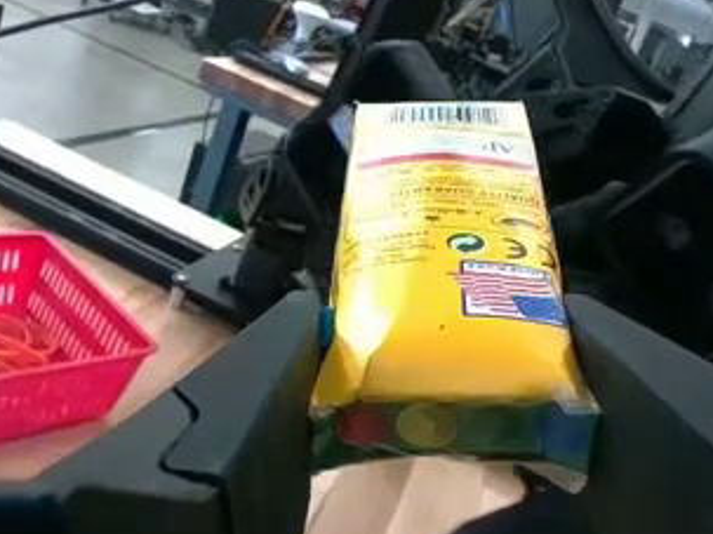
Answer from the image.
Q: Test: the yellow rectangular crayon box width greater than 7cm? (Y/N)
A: N
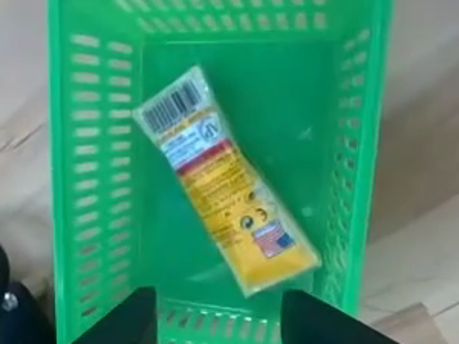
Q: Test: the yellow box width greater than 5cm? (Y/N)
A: N
